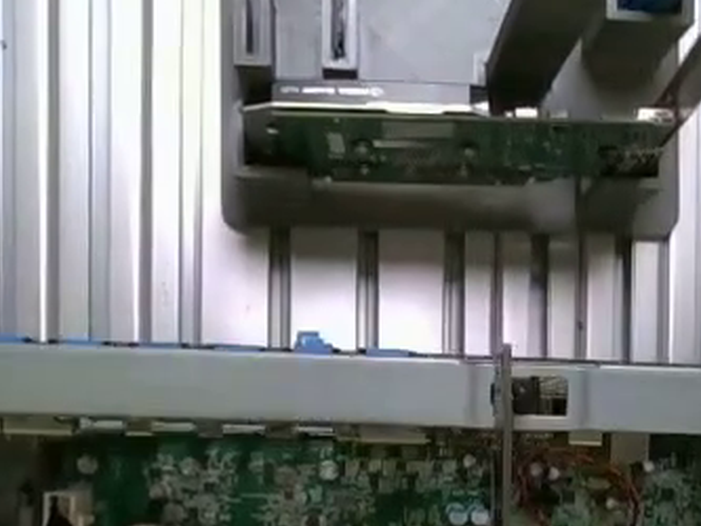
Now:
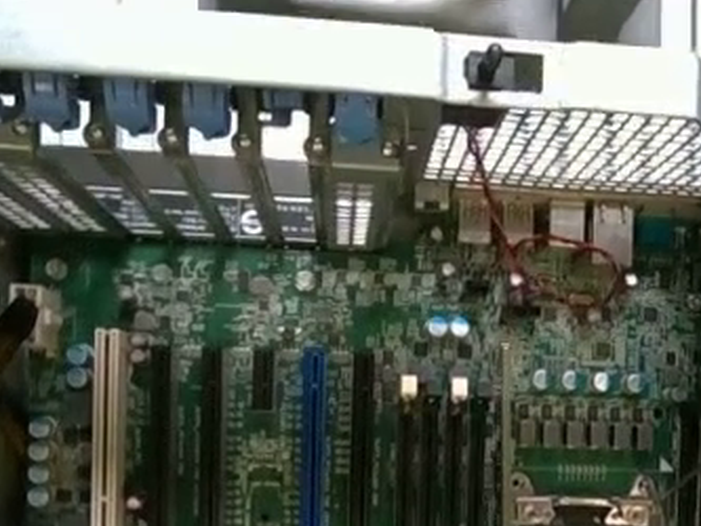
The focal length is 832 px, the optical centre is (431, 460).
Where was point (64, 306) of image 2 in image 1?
[95, 502]
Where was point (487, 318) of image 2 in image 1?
[506, 501]
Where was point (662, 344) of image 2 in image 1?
[677, 522]
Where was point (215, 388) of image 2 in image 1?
out of view
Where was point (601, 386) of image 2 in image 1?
out of view
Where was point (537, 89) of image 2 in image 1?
[562, 412]
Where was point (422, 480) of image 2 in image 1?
out of view
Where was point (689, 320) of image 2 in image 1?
out of view
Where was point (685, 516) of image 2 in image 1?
out of view
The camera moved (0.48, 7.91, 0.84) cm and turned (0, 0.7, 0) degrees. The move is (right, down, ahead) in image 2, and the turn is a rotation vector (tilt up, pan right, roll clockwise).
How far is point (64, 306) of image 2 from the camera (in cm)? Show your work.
Same point in image 1: (95, 502)
Lens distortion: small
With the camera's turn undone = (95, 502) rotated by (0, -0.7, 0) degrees = (83, 502)
Parallax in y = 502 - 306 = 196 px
Pixels from centre = 502 - 460 = 42 px
Depth = (focal length * move down - pixels from centre * move ahead) / parallax = (832 * 7.91 - 42 * 0.84) / 196 = (6581.12 - 35.28) / 196 = 6545.84 / 196 = 33.4 cm
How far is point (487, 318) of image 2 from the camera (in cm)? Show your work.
Same point in image 1: (506, 501)
Lens distortion: small
With the camera's turn undone = (506, 501) rotated by (0, -0.7, 0) degrees = (496, 501)
Parallax in y = 501 - 318 = 183 px
Pixels from centre = 501 - 460 = 41 px
Depth = (focal length * move down - pixels from centre * move ahead) / parallax = (832 * 7.91 - 41 * 0.84) / 183 = (6581.12 - 34.44) / 183 = 6546.68 / 183 = 35.8 cm
